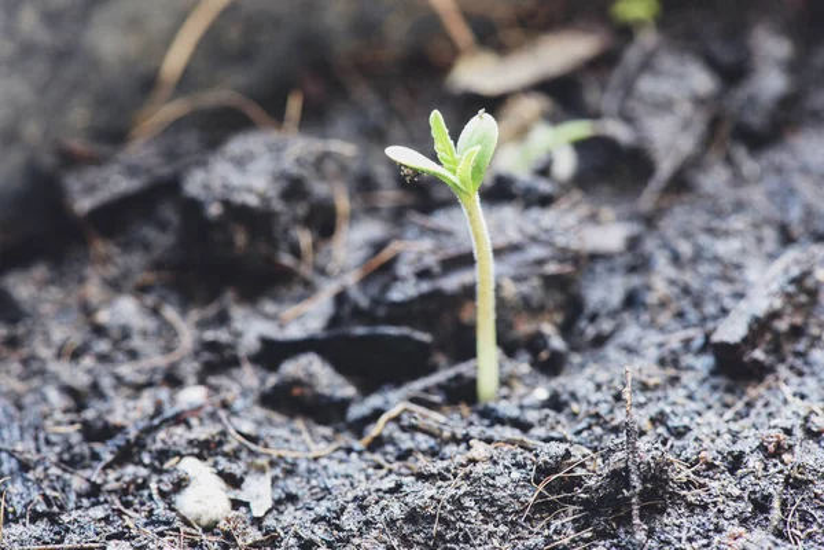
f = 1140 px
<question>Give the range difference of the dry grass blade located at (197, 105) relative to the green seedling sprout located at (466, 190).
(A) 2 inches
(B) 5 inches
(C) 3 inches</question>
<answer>(C) 3 inches</answer>
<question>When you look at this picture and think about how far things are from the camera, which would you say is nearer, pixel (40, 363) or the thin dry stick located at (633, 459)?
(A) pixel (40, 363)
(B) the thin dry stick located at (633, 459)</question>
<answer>(B) the thin dry stick located at (633, 459)</answer>
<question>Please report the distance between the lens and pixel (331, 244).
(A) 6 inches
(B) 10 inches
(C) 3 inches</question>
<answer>(B) 10 inches</answer>
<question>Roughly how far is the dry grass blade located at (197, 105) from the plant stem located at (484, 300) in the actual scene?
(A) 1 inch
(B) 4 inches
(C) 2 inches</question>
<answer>(B) 4 inches</answer>
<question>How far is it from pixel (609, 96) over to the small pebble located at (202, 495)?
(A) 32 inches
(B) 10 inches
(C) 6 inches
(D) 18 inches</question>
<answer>(C) 6 inches</answer>
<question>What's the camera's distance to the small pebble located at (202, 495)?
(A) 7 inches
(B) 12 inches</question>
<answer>(A) 7 inches</answer>
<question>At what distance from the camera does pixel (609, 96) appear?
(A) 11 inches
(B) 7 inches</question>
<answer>(A) 11 inches</answer>
